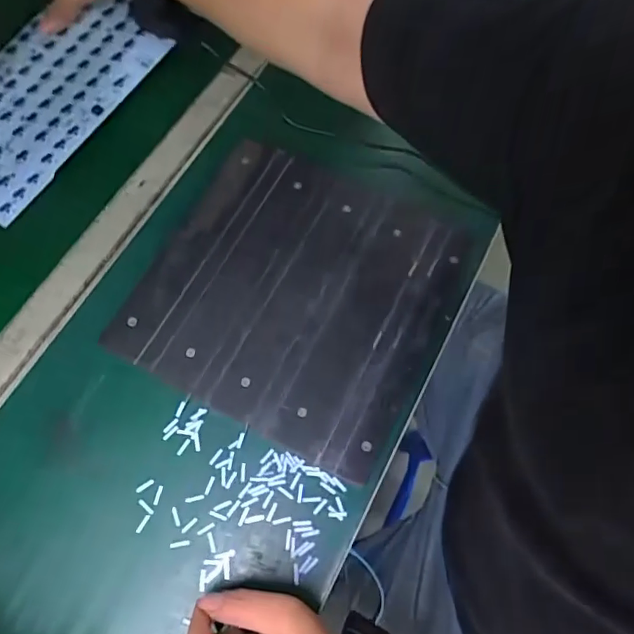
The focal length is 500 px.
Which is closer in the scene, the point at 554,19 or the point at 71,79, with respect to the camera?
the point at 554,19

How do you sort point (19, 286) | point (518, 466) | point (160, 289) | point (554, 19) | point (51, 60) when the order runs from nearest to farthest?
point (554, 19) < point (518, 466) < point (160, 289) < point (51, 60) < point (19, 286)

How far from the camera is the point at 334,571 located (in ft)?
1.247

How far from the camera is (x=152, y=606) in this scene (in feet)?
1.190

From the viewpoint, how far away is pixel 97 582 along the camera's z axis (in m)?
0.366

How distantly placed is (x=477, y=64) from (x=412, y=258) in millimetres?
199

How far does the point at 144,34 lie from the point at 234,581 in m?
0.515

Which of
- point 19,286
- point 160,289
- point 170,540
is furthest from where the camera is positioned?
point 19,286

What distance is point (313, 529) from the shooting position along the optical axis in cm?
38.5

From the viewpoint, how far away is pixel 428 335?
17.39 inches

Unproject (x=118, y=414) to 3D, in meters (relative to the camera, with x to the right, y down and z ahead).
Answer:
(-0.162, 0.079, 0.404)

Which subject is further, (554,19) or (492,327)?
(492,327)

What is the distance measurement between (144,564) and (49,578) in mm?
68

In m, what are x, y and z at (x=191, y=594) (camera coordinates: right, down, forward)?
(-0.092, 0.204, 0.365)

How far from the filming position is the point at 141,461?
1.293 ft

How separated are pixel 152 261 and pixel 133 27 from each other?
0.260 meters

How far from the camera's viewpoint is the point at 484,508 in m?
0.359

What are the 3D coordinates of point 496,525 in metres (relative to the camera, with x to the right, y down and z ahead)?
(0.119, 0.139, 0.330)

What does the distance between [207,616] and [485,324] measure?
1.433 ft

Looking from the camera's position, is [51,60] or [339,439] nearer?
[339,439]

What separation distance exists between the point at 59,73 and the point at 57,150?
8.0 centimetres

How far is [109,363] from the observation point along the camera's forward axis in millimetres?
415

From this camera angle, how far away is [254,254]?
0.445 meters
